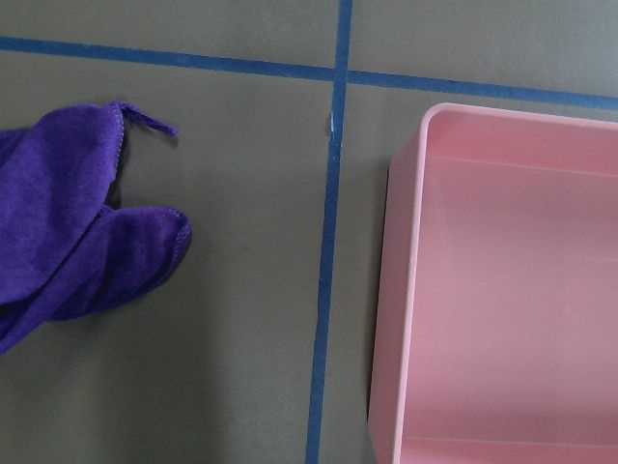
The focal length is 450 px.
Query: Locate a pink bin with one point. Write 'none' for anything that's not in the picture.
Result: (503, 290)
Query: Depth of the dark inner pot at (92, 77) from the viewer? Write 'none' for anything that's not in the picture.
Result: none
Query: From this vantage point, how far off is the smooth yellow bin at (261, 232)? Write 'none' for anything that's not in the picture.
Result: none
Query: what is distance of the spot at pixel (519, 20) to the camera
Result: 354 millimeters from the camera.
